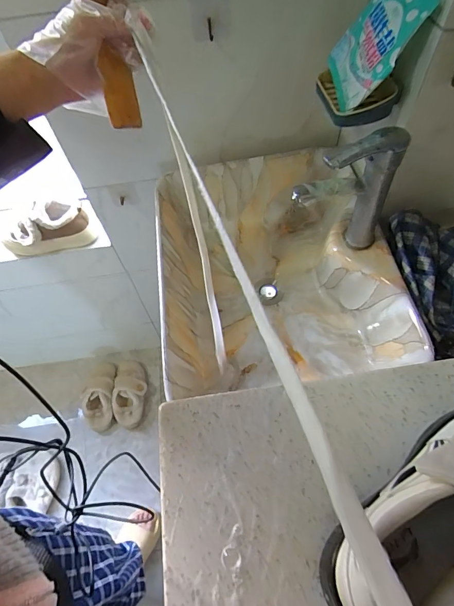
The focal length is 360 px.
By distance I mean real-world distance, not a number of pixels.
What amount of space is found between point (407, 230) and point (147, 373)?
1.055 meters

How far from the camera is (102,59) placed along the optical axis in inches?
13.98

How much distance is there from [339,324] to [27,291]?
88.8 cm

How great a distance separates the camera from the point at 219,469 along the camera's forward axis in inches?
13.60

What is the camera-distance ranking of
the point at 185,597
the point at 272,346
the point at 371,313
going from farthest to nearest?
the point at 371,313, the point at 185,597, the point at 272,346

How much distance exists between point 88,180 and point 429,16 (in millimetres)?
618

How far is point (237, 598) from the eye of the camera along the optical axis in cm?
29.5

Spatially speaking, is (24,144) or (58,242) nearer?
(24,144)

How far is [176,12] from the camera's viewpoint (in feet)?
1.685

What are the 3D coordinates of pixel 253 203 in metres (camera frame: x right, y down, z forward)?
(0.055, -0.207, 0.753)

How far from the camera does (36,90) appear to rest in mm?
344

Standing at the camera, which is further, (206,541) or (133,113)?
(133,113)

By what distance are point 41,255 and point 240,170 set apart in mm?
560

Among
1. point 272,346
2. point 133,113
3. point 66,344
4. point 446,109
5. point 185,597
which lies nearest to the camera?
point 272,346

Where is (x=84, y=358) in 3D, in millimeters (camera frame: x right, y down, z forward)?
(-558, 216, 1411)

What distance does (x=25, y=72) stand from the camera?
0.330 m

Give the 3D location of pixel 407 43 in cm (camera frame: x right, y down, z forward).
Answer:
(21.8, -31.3, 43.6)

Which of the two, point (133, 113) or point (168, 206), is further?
point (168, 206)

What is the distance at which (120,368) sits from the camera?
4.449ft

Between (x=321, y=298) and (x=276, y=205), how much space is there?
0.229 meters

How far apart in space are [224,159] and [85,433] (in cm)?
103.6

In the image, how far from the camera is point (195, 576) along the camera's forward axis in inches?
11.98

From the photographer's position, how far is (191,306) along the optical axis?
2.090ft
